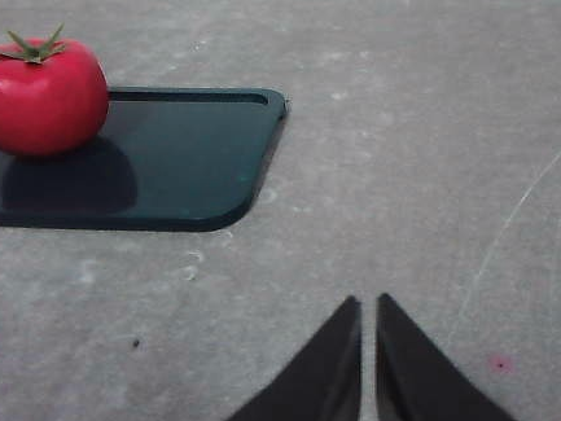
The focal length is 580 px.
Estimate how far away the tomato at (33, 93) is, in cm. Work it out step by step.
Physical size ~ 7.3 cm
Opposite edges: (28, 40), (40, 156)
Size in pixels = sqrt((40 - 28)**2 + (156 - 40)**2) = 117 px
Depth = focal length * physical size / size in pixels = 580 * 7.3 / 117 = 36.2 cm
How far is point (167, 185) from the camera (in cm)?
35.2
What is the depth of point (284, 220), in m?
0.33
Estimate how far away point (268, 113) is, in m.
0.42
